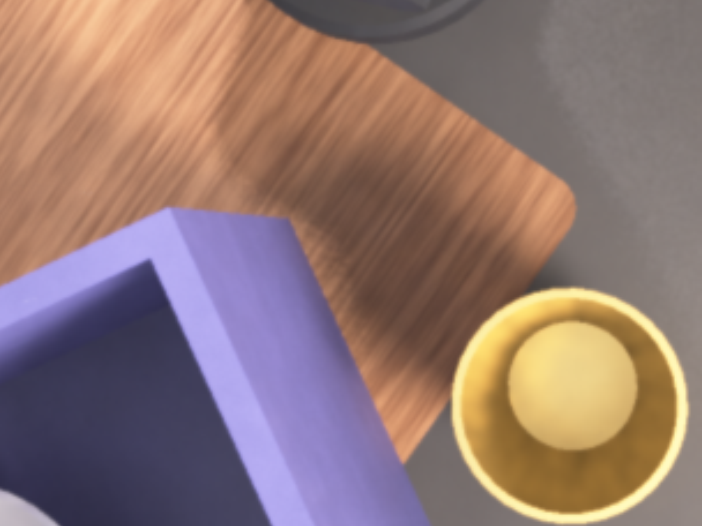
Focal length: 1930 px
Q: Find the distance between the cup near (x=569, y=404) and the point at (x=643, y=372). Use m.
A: 0.039 m
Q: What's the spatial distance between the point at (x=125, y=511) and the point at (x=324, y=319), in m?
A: 0.118 m
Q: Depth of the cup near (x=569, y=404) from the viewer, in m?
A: 0.766 m
